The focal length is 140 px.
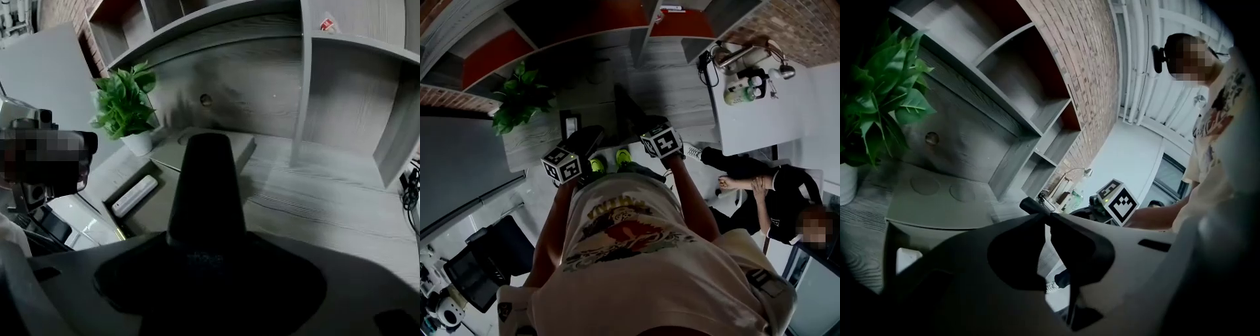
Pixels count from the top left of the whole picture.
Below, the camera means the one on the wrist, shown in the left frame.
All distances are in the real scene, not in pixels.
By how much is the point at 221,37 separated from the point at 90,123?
1.545 feet

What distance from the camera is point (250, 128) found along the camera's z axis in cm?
44.5

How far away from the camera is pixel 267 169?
322 millimetres

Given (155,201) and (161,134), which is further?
(161,134)

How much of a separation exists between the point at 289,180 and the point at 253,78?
0.283m

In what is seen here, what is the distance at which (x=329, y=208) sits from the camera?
0.216 metres

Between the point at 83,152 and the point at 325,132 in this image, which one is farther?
the point at 325,132

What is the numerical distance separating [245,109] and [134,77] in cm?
33.1

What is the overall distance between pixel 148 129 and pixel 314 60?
49.2cm

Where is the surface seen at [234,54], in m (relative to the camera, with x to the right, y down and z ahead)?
(0.068, -0.303, 0.306)

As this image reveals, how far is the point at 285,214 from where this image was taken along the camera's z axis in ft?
0.765

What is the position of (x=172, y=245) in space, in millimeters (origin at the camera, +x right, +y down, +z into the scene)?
(-23, 48, 77)

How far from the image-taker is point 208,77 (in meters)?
0.392

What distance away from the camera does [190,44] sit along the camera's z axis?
1.042 ft

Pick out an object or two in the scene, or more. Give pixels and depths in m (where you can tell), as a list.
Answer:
- flat grey board (163, 145)
- desk (341, 198)
- potted plant (126, 103): 0.311 m
- black cable (409, 190)
- open drawer (153, 213): 0.287 m

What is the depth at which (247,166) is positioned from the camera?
343 millimetres

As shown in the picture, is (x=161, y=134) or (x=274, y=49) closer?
(x=274, y=49)

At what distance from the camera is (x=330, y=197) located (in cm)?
23.0
